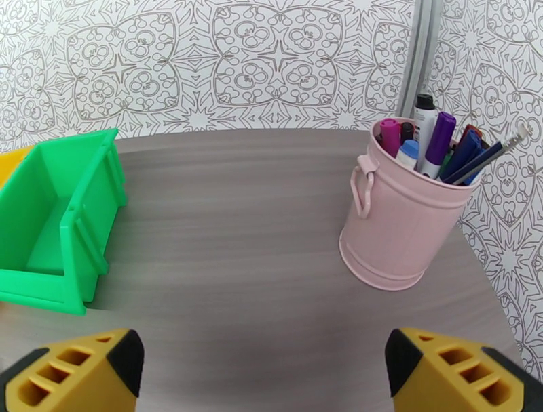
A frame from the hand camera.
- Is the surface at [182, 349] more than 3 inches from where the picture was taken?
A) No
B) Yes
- B
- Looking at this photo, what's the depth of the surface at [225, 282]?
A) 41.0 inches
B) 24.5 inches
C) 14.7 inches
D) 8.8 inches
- D
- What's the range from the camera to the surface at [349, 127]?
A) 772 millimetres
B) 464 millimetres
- B
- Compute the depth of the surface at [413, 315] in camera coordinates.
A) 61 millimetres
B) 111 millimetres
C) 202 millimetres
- C
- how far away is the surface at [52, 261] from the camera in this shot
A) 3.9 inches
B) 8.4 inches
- B
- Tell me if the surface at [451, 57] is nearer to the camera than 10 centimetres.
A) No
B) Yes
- A
